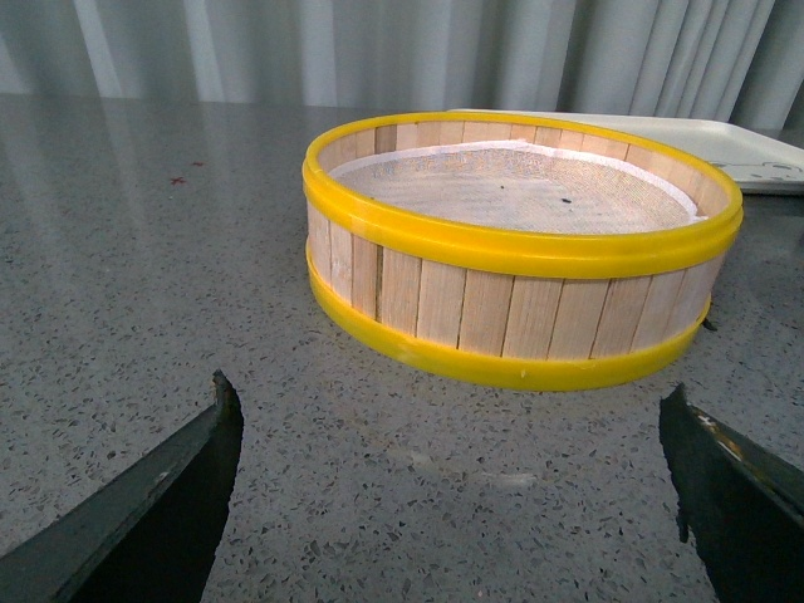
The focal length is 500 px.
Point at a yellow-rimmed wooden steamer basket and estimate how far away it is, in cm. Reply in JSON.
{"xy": [523, 308], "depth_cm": 18.4}
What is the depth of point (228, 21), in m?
0.647
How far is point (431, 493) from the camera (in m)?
0.160
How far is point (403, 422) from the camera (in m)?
0.186
